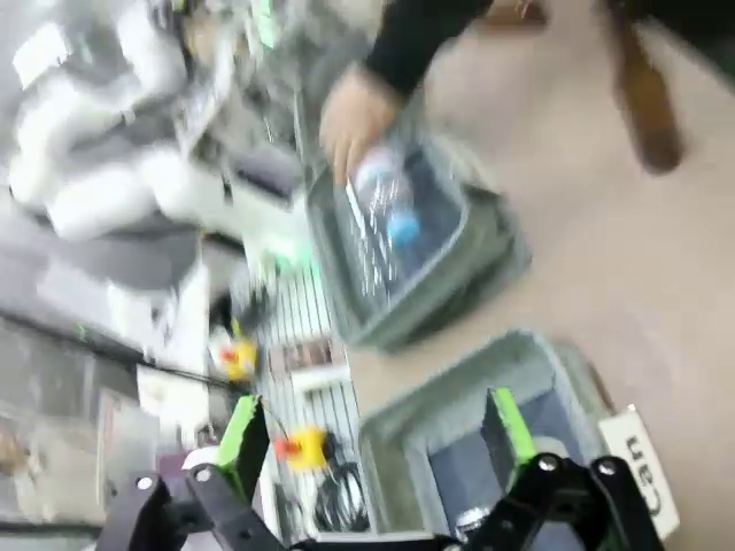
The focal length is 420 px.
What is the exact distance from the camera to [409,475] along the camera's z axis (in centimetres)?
42.5

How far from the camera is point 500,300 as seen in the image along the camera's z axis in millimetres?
438

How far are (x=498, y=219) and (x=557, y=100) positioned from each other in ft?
0.597

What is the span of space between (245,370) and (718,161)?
1.024 metres

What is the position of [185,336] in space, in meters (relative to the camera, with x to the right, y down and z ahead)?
(-0.545, 0.157, 1.153)

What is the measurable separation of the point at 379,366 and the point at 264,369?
53.2 cm

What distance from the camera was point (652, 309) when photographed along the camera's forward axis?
31.3 cm

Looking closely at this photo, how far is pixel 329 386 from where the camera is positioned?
804mm

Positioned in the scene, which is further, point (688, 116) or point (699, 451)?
point (688, 116)

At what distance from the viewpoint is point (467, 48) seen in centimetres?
60.7

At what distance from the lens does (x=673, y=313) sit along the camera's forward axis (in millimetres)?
297

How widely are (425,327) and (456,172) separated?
18.4cm

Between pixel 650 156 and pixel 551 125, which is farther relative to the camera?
pixel 551 125

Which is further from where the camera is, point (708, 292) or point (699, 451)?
point (708, 292)

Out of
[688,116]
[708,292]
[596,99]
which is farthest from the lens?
[596,99]

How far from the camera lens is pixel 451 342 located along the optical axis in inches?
18.38

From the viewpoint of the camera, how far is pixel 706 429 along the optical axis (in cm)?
24.3

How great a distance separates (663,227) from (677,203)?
0.030 meters

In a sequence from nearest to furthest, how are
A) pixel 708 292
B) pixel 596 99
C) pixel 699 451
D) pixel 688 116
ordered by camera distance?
pixel 699 451, pixel 708 292, pixel 688 116, pixel 596 99

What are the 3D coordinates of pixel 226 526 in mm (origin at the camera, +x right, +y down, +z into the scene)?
(-31, 53, 76)

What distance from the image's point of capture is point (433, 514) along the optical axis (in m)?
0.392

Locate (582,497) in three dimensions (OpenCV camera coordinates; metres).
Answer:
(0.054, 0.054, 0.085)

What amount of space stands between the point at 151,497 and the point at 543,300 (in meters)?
0.397
